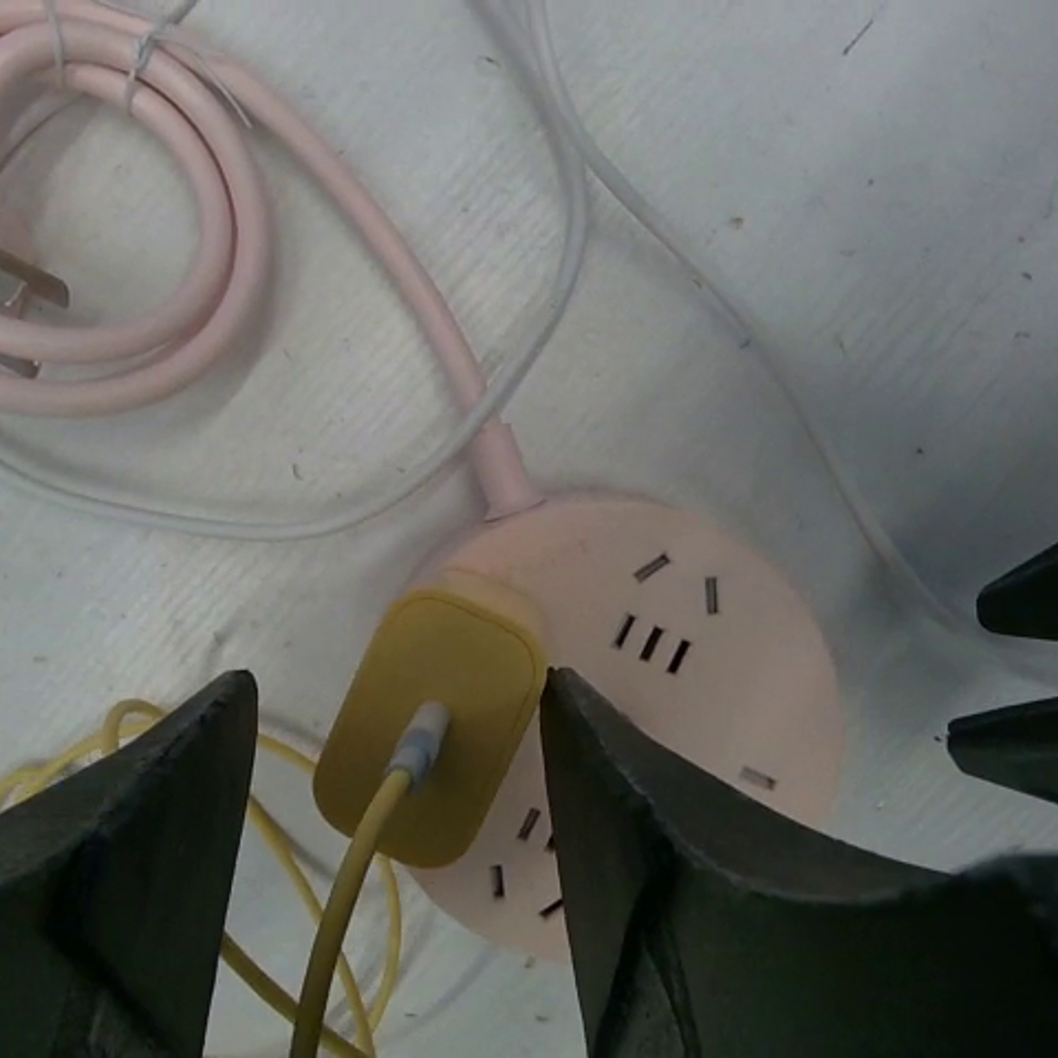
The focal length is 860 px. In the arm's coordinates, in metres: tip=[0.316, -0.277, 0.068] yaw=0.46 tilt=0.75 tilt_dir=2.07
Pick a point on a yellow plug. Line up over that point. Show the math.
Yellow plug: at (439, 710)
Going straight down, the gripper lands at: (401, 678)
Offset right in the image ~ 0.008 m
Offset up in the image ~ -0.002 m
Image right, in the arm's axes = (cos(yaw), sin(yaw)) = (cos(0.46), sin(0.46)) = (0.896, 0.444)
Image up, in the arm's axes = (-sin(yaw), cos(yaw)) = (-0.444, 0.896)
Move = offset right * image right + offset up * image up = 0.008 * (0.896, 0.444) + (-0.002) * (-0.444, 0.896) = (0.008, 0.002) m
New position = tip + move = (0.316, -0.277) + (0.008, 0.002) = (0.324, -0.275) m
Distance to move = sqrt(0.008**2 + 0.002**2) = 0.008 m
Already lined up (within 0.02 m)? 0.008 < 0.02, so yes
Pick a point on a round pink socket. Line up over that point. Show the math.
Round pink socket: at (699, 662)
Going straight down, the gripper lands at: (401, 678)
Offset right in the image ~ 0.059 m
Offset up in the image ~ -0.004 m
Image right, in the arm's axes = (cos(yaw), sin(yaw)) = (cos(0.46), sin(0.46)) = (0.896, 0.444)
Image up, in the arm's axes = (-sin(yaw), cos(yaw)) = (-0.444, 0.896)
Move = offset right * image right + offset up * image up = 0.059 * (0.896, 0.444) + (-0.004) * (-0.444, 0.896) = (0.055, 0.023) m
New position = tip + move = (0.316, -0.277) + (0.055, 0.023) = (0.371, -0.254) m
Distance to move = sqrt(0.055**2 + 0.023**2) = 0.060 m
Already lined up (within 0.02 m)? 0.060 >= 0.02, so no
